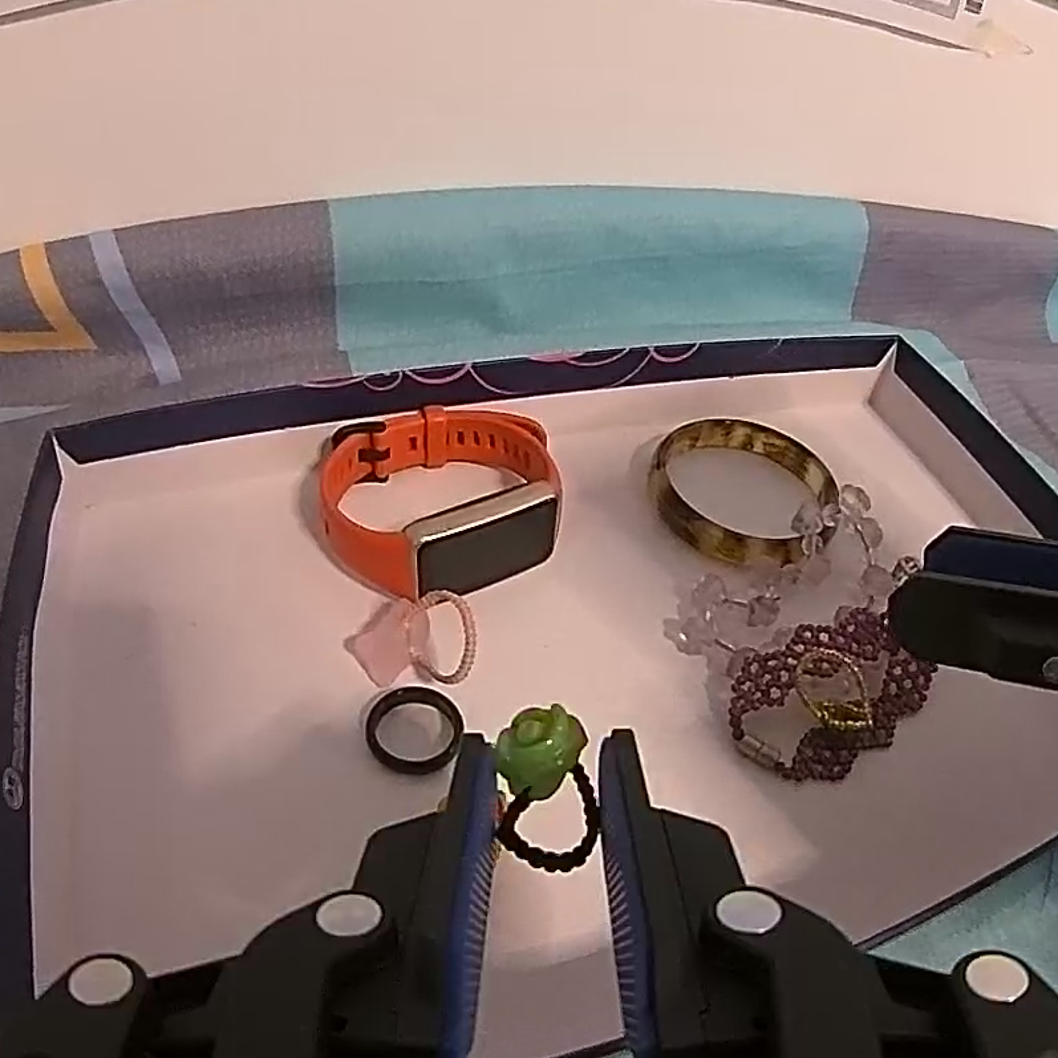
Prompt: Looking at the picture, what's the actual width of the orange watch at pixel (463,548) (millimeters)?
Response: 62 millimeters

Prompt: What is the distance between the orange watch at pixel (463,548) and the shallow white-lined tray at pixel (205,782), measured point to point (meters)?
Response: 0.084 meters

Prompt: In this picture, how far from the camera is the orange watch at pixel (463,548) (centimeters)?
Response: 20.1 centimeters

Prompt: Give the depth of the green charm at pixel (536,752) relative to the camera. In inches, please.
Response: 5.0 inches

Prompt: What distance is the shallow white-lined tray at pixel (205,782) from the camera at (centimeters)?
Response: 16.7 centimeters

